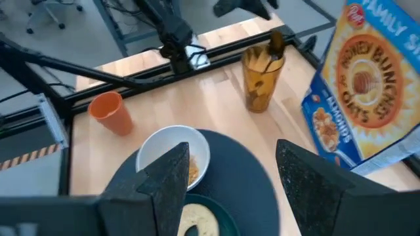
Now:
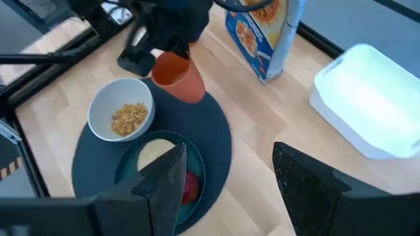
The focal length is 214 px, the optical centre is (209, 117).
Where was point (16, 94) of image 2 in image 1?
[81, 103]
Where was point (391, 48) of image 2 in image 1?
out of view
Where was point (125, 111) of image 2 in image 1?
hidden
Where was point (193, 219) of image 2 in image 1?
out of view
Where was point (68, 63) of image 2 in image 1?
[137, 89]
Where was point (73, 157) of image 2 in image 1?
[107, 186]
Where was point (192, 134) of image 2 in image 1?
[236, 211]
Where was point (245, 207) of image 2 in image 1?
out of view
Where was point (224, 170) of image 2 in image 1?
out of view
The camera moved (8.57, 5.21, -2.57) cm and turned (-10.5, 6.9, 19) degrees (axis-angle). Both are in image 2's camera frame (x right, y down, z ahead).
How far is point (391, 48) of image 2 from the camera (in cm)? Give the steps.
Match in image 1: out of view, so can't triangulate
Depth ≈ 138.2 cm
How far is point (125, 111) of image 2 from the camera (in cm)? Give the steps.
Match in image 1: hidden, so can't triangulate
Depth ≈ 52.4 cm
